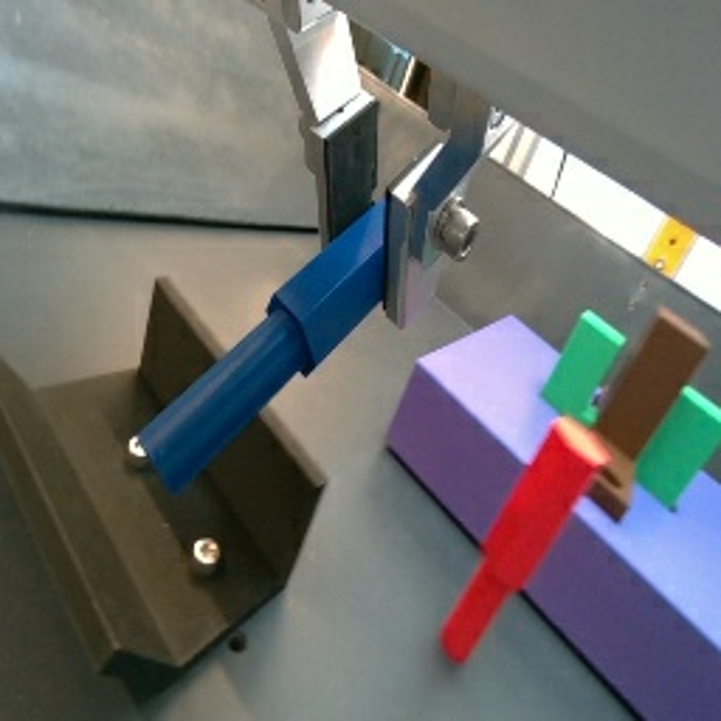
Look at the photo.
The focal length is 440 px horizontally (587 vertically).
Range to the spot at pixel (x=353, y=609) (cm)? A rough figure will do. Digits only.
20

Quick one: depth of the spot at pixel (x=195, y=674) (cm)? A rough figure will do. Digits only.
15

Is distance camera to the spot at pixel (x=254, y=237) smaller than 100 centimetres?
Yep.

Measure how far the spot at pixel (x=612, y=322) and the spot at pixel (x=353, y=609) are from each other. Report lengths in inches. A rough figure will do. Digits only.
17

